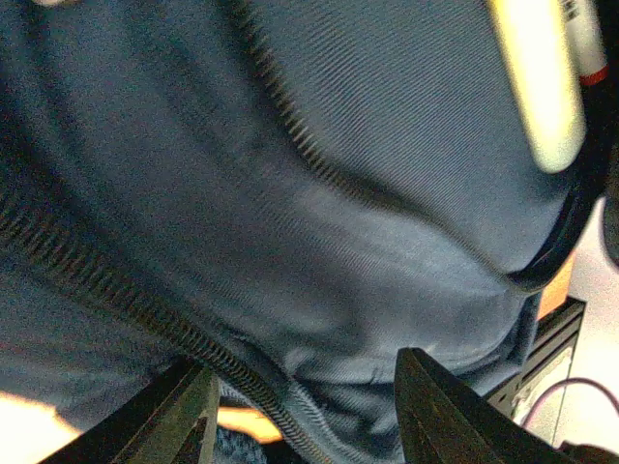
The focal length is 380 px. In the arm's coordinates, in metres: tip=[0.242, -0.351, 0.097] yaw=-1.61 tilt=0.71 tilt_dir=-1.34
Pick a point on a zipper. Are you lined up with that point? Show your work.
Zipper: pixel (146, 309)
Where the gripper would land if lowered straight down: (271, 343)
Error right in the image ≈ -0.034 m
Error up in the image ≈ 0.023 m
Image right, in the arm's axes = (cos(yaw), sin(yaw)) = (cos(-1.61), sin(-1.61)) = (-0.039, -0.999)
Image up, in the arm's axes = (-sin(yaw), cos(yaw)) = (0.999, -0.039)
Move = error right × image right + error up × image up = -0.034 × (-0.039, -0.999) + 0.023 × (0.999, -0.039) = (0.024, 0.033) m
New position = tip + move = (0.242, -0.351) + (0.024, 0.033) = (0.266, -0.318) m
Distance to move = √(0.024² + 0.033²) = 0.041 m
Lined up (within 0.02 m)? 0.041 ≥ 0.02, so no
